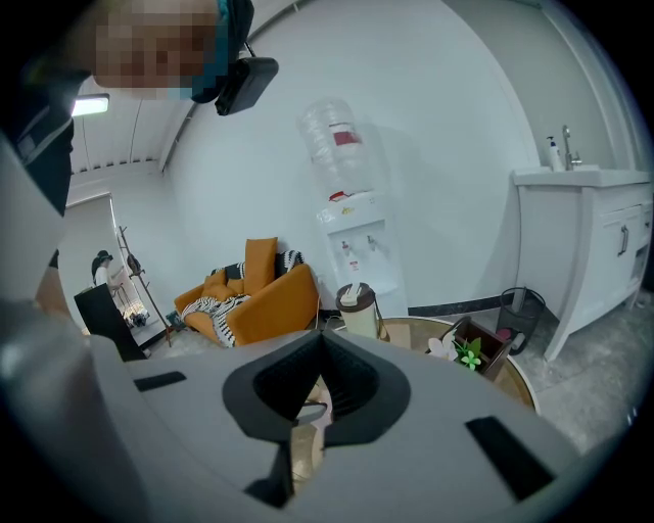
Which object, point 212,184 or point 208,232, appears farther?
point 208,232

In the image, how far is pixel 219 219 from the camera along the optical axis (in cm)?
140.1

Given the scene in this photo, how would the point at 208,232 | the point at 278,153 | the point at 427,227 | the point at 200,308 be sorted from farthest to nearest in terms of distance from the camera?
the point at 208,232 → the point at 200,308 → the point at 278,153 → the point at 427,227

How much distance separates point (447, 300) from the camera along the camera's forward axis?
794mm

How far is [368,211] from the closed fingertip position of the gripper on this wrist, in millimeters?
519

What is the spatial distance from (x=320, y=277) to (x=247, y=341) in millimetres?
636

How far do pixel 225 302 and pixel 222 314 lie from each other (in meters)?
0.198

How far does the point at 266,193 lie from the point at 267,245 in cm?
39.6

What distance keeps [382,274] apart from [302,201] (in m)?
0.688

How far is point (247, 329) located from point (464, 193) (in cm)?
125.5

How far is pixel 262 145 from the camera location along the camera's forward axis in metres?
0.957

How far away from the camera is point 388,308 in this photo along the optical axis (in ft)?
2.159

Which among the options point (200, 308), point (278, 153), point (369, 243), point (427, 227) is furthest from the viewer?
point (200, 308)

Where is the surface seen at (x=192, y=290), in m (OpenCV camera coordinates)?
(-1.666, 0.409, 1.547)

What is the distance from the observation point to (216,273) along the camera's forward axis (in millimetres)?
1616

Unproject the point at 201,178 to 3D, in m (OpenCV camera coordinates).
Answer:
(-1.410, -0.902, 1.350)

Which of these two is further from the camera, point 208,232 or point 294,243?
point 208,232

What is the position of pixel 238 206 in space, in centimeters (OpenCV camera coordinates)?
(-78.2, -45.5, 123.1)

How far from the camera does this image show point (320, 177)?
65.3 centimetres

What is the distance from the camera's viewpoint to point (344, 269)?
69.1 centimetres

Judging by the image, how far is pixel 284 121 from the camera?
0.832 metres

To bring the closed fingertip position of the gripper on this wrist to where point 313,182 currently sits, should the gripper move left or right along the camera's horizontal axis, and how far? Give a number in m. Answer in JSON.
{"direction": "left", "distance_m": 0.077}

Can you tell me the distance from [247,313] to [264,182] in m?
0.921

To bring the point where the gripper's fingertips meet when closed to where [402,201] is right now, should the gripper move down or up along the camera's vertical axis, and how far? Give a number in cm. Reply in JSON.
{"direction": "up", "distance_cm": 34.7}

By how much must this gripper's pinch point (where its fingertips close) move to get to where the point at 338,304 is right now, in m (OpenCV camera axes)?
(0.033, 0.047, 0.213)

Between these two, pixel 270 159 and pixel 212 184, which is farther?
pixel 212 184

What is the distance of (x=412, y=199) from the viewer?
71.0cm
